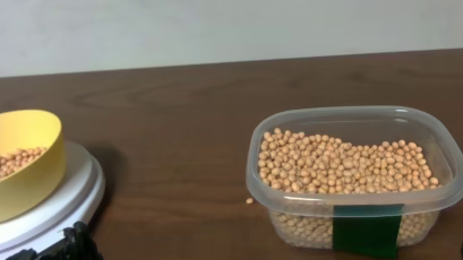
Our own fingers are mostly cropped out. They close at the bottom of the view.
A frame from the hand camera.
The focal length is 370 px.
[INFO] the bowl at (x=26, y=128) distance from viewpoint: 14.1 in
[INFO] the bowl at (x=26, y=128) offset from gripper (L/R): 9.4 in left
